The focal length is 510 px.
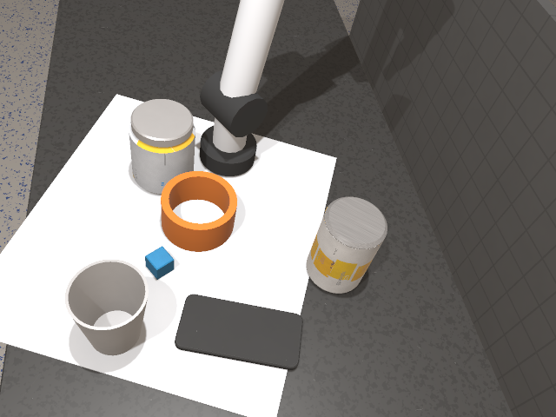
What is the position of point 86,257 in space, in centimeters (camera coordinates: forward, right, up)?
(61.3, -23.2, -5.9)

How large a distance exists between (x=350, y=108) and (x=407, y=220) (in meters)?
0.244

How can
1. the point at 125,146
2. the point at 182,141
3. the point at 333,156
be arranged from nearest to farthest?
the point at 182,141 → the point at 125,146 → the point at 333,156

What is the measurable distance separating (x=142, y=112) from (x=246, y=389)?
354mm

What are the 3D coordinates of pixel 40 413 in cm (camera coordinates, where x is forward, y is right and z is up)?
(50.1, -23.5, -20.3)

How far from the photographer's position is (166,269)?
23.90 inches

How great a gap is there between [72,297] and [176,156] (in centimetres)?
22.0

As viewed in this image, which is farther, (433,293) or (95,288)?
(433,293)

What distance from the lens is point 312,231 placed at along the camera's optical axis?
0.694 meters

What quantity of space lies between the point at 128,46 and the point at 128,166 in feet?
0.930

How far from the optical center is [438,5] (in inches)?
36.15

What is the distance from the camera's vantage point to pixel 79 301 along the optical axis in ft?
1.688

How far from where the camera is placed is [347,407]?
0.554m

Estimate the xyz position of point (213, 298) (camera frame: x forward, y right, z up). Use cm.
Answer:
(59.8, -7.7, -10.6)

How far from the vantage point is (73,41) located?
86.4 centimetres

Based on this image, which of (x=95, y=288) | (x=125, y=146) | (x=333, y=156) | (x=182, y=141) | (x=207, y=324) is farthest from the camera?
(x=333, y=156)

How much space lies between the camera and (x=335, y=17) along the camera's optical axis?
1.050 meters

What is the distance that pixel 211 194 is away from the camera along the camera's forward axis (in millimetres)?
682

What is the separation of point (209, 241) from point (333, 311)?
0.176 metres

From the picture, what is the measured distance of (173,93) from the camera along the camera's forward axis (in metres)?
0.824

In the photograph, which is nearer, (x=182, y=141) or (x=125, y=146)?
(x=182, y=141)

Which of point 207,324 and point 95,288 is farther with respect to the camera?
point 207,324

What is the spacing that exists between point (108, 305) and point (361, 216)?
30.2cm
